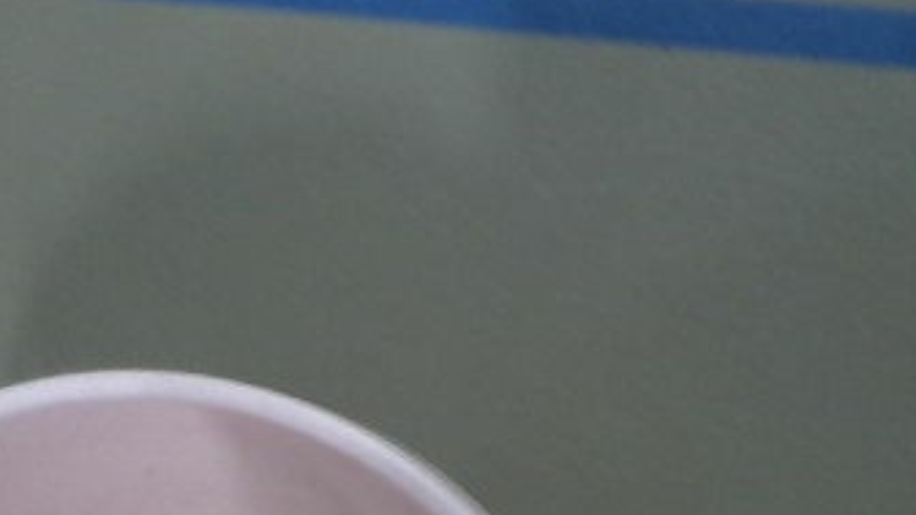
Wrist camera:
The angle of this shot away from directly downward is 10 deg.
